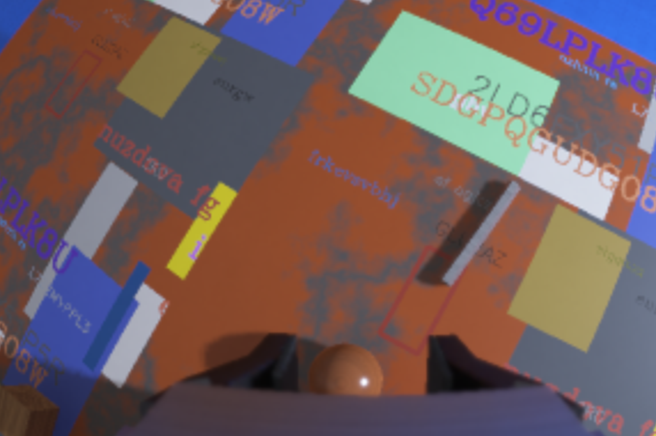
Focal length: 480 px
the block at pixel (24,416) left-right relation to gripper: left
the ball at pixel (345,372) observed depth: 218 millimeters
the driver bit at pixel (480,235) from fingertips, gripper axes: right 69 millimeters; up 16 millimeters; forward 149 millimeters
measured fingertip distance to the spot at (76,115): 325 millimeters
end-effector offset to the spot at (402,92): right 26 millimeters; up 105 millimeters; forward 193 millimeters
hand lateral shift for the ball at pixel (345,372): left 9 millimeters
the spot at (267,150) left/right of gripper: left
